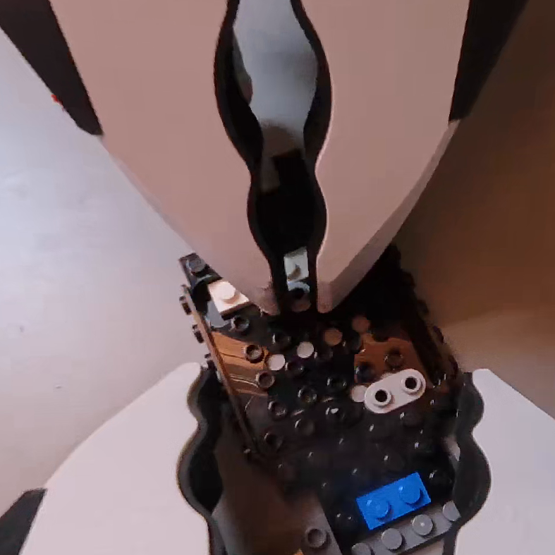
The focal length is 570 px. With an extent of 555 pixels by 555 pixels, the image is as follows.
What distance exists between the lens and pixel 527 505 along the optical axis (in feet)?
0.26

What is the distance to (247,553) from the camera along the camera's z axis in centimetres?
12.7

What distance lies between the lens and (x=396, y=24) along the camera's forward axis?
98 millimetres

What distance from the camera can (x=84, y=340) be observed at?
0.15m

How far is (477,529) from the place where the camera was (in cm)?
7.3

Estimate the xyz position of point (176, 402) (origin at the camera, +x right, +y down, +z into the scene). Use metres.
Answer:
(-0.019, 0.026, 0.111)

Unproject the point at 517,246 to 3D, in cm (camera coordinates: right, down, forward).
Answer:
(6.6, -0.7, 15.4)

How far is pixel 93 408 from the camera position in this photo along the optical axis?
145 millimetres

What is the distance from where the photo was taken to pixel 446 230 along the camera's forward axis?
0.517 feet

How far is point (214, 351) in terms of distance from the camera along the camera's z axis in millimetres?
142

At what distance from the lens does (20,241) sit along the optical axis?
0.544ft
